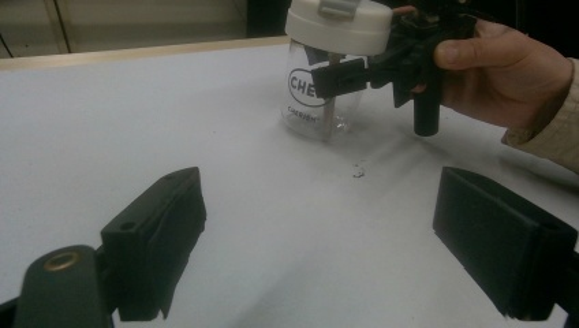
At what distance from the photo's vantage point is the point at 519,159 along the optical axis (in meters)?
0.316

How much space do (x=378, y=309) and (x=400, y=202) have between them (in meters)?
0.095

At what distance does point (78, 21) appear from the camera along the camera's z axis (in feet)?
3.938

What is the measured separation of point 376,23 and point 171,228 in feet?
0.657

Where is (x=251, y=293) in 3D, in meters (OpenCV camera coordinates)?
(-0.020, 0.067, 0.153)

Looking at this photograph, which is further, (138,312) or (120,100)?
(120,100)

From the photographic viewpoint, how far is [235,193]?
209 millimetres

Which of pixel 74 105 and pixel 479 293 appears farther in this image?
pixel 74 105

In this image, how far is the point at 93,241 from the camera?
160mm

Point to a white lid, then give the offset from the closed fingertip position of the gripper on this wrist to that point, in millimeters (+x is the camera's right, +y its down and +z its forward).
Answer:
(339, 23), offset (25, -105, 92)

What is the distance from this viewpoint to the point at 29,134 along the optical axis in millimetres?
225

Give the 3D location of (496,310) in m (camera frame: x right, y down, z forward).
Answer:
(0.116, 0.082, 0.165)

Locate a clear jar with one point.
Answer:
[317, 103]

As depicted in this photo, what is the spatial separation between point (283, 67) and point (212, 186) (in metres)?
0.272

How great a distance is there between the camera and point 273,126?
291 mm

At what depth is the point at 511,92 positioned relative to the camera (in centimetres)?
23.2

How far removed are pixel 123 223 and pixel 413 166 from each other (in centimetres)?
26.0

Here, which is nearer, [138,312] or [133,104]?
[138,312]

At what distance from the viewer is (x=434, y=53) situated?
0.207m
